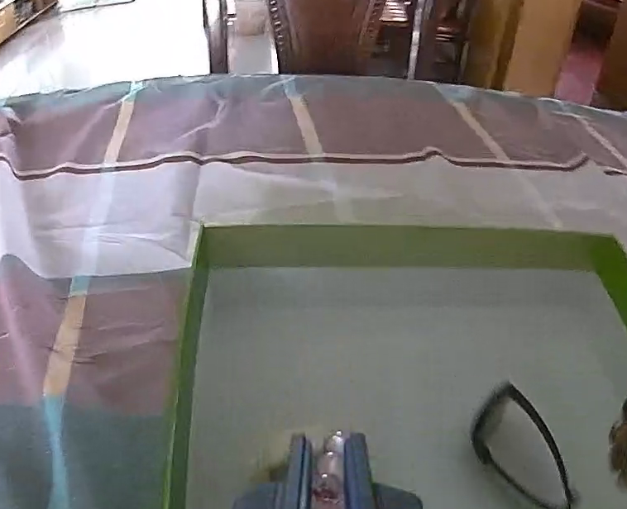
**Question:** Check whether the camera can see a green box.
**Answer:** yep

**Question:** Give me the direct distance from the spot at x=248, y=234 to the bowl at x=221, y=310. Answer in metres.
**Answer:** no bowl visible

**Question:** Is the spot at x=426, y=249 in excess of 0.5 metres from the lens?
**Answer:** nope

